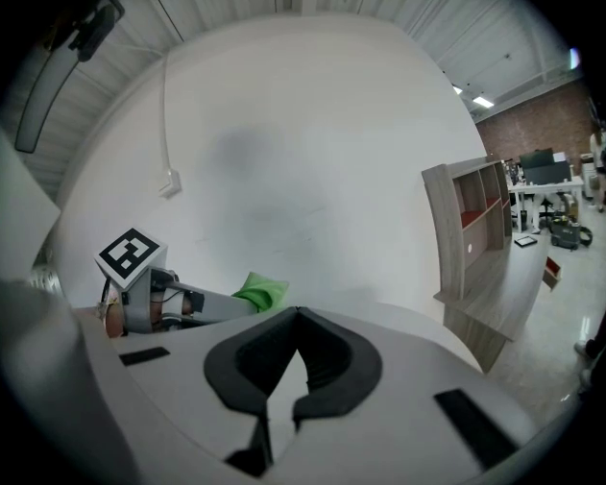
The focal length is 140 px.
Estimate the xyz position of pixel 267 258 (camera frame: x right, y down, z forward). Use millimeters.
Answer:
(-125, 58, 498)

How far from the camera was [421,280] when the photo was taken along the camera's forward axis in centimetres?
56.1

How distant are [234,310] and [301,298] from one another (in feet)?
1.330

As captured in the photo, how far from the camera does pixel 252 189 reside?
0.465 meters

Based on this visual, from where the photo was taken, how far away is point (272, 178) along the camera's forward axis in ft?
1.527

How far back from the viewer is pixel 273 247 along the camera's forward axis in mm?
495

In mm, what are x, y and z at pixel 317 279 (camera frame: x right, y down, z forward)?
(53, 137, 519)

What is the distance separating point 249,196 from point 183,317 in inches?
17.10

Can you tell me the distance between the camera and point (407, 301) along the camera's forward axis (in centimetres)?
56.7

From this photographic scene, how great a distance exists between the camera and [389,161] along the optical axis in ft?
1.601

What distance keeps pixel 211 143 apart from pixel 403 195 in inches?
31.00

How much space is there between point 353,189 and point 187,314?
550mm

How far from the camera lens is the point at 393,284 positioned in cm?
54.8

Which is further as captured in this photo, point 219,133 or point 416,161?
point 416,161

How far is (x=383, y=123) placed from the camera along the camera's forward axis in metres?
0.465

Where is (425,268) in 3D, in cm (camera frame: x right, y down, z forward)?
(57.1, 12.4, 55.6)

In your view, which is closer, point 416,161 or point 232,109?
point 232,109

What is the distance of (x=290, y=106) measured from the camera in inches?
16.95

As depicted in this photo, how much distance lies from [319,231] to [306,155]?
278 mm

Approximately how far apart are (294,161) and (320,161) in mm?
92

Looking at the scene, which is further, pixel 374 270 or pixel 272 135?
pixel 374 270
